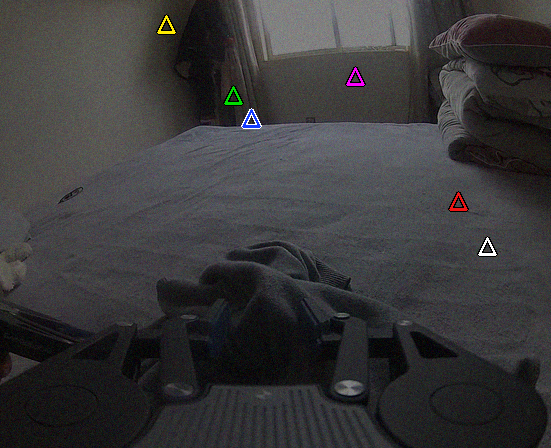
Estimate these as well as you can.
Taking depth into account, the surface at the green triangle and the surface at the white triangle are 2.48 meters apart.
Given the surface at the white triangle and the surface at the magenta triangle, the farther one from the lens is the surface at the magenta triangle.
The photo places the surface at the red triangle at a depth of 0.48 meters.
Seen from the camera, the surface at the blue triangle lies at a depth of 2.52 meters.
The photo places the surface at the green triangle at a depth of 2.41 meters.
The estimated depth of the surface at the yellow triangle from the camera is 2.00 meters.
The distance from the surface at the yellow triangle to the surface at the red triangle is 2.65 meters.
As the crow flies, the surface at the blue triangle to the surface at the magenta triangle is 1.00 meters.
